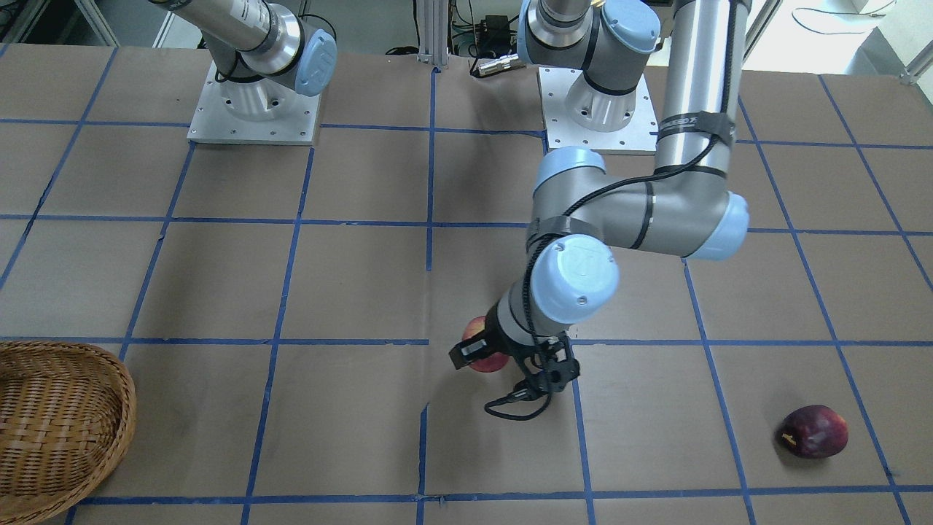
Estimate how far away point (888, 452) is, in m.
0.80
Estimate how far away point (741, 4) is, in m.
0.53
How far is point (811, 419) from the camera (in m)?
0.76
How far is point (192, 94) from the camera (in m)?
1.11
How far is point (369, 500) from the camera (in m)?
0.73
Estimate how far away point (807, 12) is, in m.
2.67
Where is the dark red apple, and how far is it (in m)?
(812, 431), 0.743 m
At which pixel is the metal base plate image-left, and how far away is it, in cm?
(210, 119), 106.3 cm
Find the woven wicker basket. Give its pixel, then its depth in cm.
(68, 410), 75.1 cm
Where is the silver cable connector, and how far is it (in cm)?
(490, 66), 117.0 cm
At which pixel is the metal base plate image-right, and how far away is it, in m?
(640, 134), 1.094 m
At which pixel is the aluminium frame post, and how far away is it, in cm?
(432, 14), 108.9 cm
